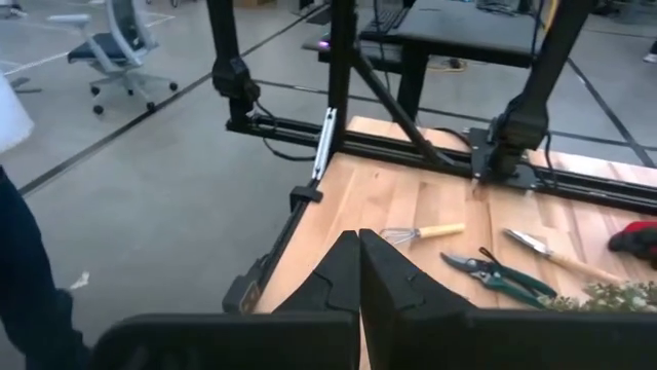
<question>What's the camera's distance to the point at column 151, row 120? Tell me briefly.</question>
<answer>Roughly 2.56 metres.</answer>
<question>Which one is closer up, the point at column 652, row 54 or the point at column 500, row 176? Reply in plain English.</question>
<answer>The point at column 500, row 176, by the look of it.</answer>
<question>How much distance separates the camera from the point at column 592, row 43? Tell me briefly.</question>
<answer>Somewhere near 4.38 metres.</answer>
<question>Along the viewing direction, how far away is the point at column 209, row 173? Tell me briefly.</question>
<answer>Somewhere near 2.06 metres.</answer>
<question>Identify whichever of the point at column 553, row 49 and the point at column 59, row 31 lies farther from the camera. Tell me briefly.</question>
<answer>Probably the point at column 59, row 31.</answer>
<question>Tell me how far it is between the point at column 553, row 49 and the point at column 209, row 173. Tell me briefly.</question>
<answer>1.89 metres</answer>
